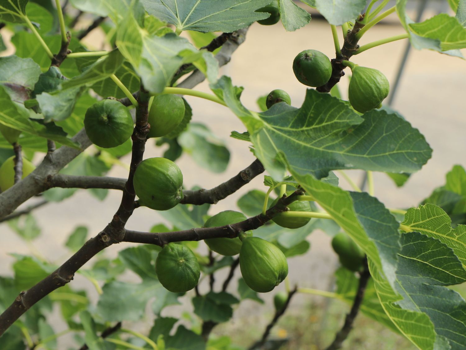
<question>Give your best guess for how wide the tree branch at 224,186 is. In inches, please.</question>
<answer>0.5 inches.</answer>
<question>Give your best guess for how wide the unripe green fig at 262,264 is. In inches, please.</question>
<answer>1.5 inches.</answer>
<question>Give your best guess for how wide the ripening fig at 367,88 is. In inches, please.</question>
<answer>1.3 inches.</answer>
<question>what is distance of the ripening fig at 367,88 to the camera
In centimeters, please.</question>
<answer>59.2 centimeters.</answer>
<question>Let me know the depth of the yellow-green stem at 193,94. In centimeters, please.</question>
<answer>52.2 centimeters.</answer>
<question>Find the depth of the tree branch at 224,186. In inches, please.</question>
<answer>25.3 inches.</answer>
